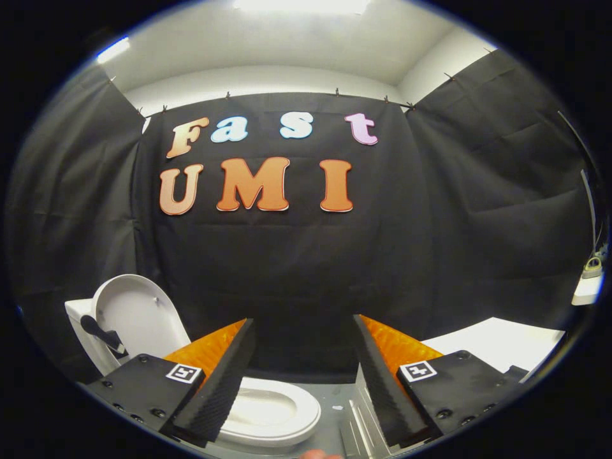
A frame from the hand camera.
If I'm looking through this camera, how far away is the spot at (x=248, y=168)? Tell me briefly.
Estimated at 1.20 meters.

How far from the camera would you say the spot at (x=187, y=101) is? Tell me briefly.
Somewhere near 1.30 meters.

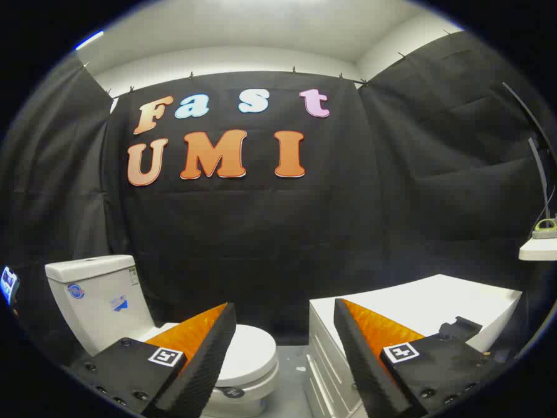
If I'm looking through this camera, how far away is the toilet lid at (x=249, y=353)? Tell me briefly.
Estimated at 0.46 meters.

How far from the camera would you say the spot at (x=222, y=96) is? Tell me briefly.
Somewhere near 1.28 meters.

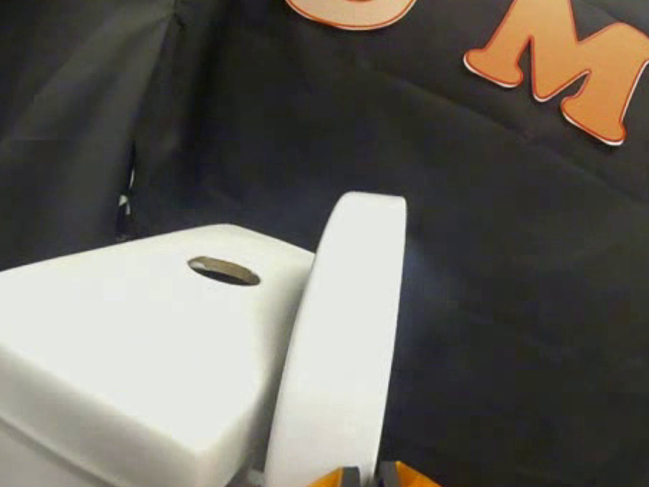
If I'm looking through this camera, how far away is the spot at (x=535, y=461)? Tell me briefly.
Estimated at 1.08 meters.

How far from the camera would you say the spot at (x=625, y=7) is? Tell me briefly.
Somewhere near 0.85 meters.

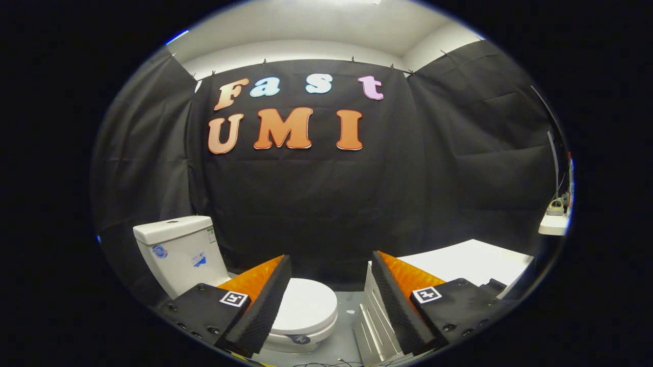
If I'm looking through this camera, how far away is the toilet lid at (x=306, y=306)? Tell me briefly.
Estimated at 0.43 meters.

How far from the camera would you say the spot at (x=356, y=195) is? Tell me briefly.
Somewhere near 1.18 meters.

